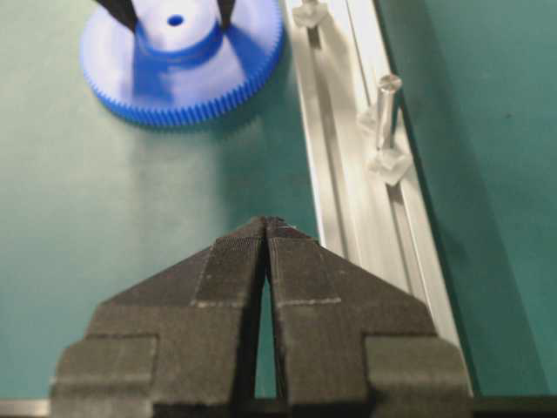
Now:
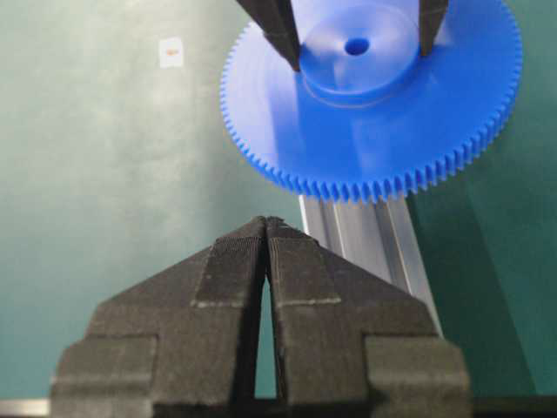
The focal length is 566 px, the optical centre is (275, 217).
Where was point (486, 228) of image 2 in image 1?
[509, 243]
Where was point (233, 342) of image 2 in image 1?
on the gripper
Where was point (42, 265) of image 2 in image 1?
[48, 269]
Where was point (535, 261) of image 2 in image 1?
out of view
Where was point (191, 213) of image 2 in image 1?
[202, 219]
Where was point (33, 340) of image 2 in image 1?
[39, 348]
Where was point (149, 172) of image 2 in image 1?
[159, 174]
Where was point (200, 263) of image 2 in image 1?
on the gripper
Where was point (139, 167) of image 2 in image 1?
[149, 168]
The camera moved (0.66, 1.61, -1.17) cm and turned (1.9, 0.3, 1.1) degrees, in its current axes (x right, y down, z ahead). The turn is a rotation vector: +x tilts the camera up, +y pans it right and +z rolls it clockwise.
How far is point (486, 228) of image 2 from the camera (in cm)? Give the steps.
In image 1: (509, 243)
Lens distortion: small
With the camera's turn undone = (509, 243) rotated by (-1.9, -0.3, -1.1) degrees = (507, 257)
Shift in y = 257 - 228 = 29 px
Pixels from centre = 257 - 217 = 40 px
Depth = (focal length · move down - pixels from centre · move ahead) / shift = (566 · 1.61 - 40 · (-1.17)) / 29 = (911.26 - (-46.8)) / 29 = 958.06 / 29 = 33.0 cm
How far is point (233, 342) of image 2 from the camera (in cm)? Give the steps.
In image 1: it moves with the camera, so can't triangulate
Estimated depth ≈ 8.5 cm
